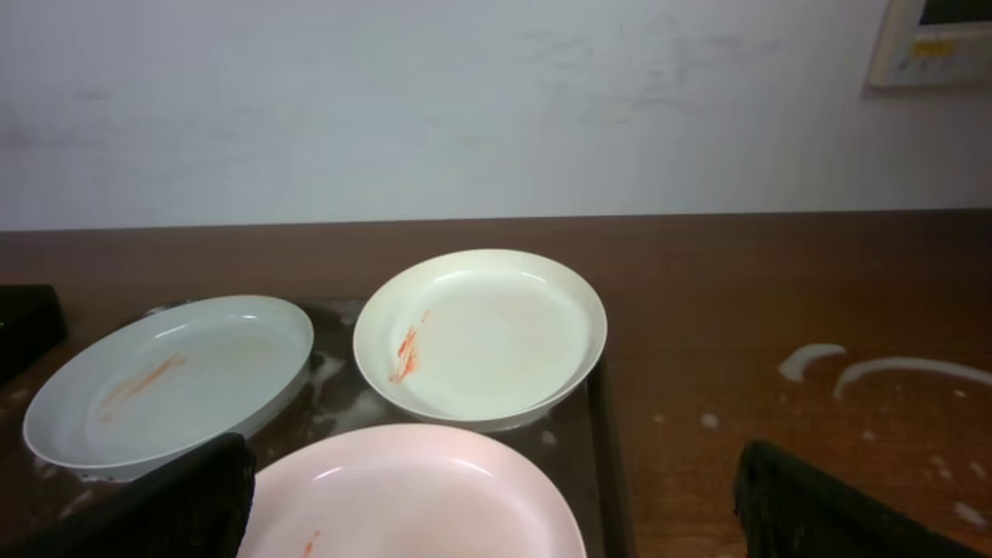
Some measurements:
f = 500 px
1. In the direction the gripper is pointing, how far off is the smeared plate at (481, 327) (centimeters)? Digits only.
27.3
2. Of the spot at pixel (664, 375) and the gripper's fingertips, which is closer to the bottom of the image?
the gripper's fingertips
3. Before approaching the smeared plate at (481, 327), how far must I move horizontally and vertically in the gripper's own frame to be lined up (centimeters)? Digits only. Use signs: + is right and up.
(-1.0, -13.0)
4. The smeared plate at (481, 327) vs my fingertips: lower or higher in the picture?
higher
